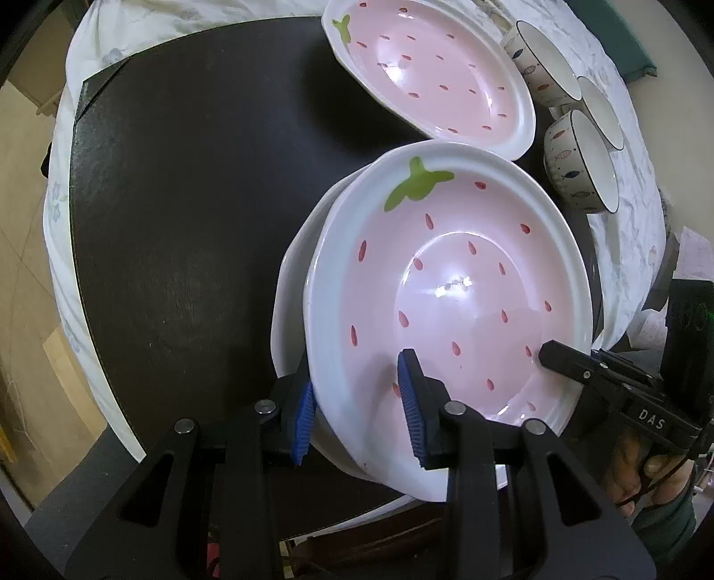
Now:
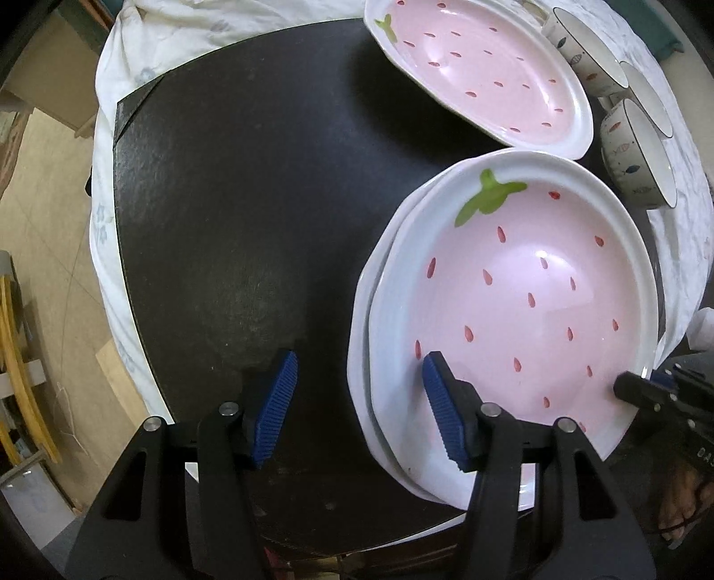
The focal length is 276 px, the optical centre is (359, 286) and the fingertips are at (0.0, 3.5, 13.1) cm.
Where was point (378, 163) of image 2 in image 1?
[315, 156]
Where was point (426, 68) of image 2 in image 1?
[373, 68]
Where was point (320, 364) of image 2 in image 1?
[248, 343]
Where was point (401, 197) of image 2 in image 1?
[333, 184]
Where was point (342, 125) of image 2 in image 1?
[285, 118]
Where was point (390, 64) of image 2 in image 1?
[337, 63]
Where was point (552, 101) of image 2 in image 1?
[496, 107]
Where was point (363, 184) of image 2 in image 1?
[299, 176]
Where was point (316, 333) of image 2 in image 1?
[245, 313]
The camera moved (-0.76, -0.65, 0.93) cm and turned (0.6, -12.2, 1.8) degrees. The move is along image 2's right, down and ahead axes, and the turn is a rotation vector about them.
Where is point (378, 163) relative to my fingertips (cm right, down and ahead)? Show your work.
In image 1: (315, 156)
Lens distortion: small
Without the rotation = (315, 156) rotated by (-0.6, 12.2, -1.8) degrees = (370, 162)
Disparity in x = 370 − 378 = -8 px, too small to triangulate
Estimated depth ≈ 14.0 cm
Right of the camera ≈ 1.1 cm
Down from the camera ≈ -6.8 cm
Offset = (right, down, depth) − fingertips = (1.1, -6.8, 14.0) − (0.0, 3.5, 13.1) = (1.1, -10.3, 0.9) cm
Would closing now pinch that exact spot? no
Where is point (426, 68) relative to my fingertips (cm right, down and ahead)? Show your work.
In image 1: (373, 68)
Lens distortion: too large to triangulate
Estimated depth ≈ 13.8 cm
Right of the camera ≈ 4.6 cm
Down from the camera ≈ -14.8 cm
Offset = (right, down, depth) − fingertips = (4.6, -14.8, 13.8) − (0.0, 3.5, 13.1) = (4.6, -18.3, 0.7) cm
Would closing now pinch that exact spot? no
